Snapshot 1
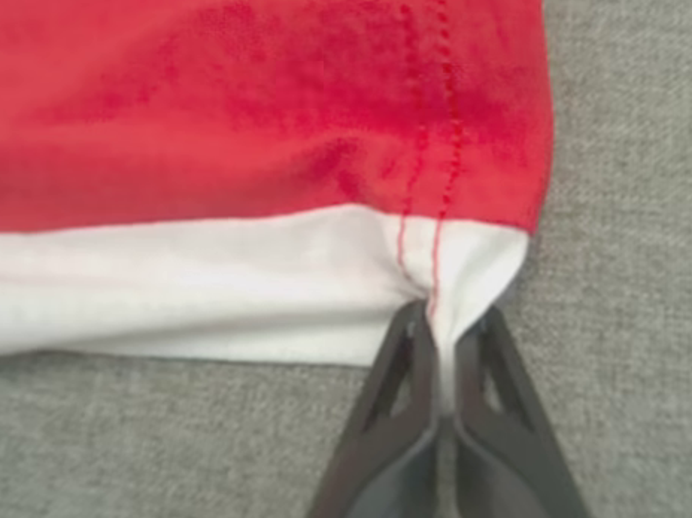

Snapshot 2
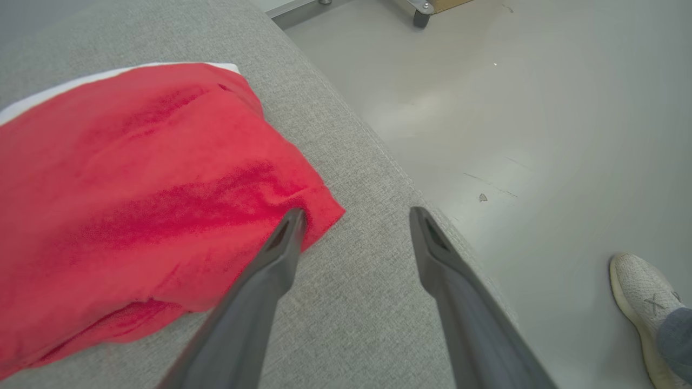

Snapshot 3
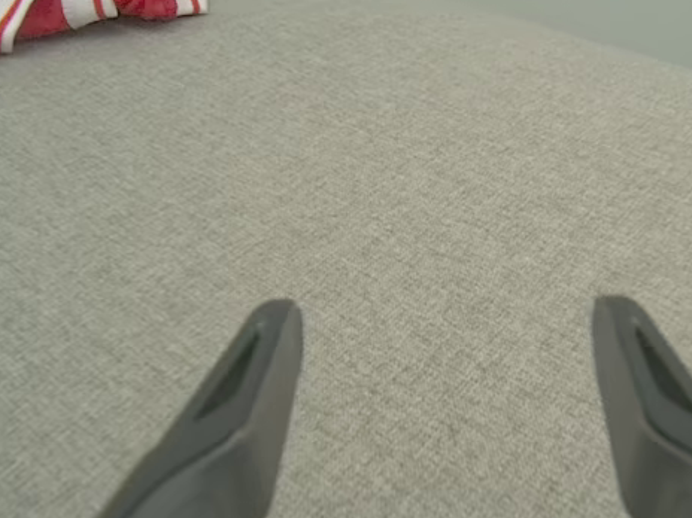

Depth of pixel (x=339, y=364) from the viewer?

17.2 cm.

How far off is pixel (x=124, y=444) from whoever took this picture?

16.1 cm.

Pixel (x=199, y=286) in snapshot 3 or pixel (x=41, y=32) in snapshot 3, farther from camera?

Pixel (x=41, y=32) in snapshot 3.

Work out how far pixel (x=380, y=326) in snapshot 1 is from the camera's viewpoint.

9.6 cm.

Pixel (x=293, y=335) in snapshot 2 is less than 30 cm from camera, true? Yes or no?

Yes.

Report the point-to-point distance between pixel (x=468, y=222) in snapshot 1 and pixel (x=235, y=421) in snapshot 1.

4.0 cm.

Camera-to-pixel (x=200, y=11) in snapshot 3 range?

34.0 cm.

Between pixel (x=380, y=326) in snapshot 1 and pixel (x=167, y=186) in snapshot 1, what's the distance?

3.6 cm.

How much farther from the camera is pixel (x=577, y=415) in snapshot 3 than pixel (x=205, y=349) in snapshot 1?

5.6 cm.

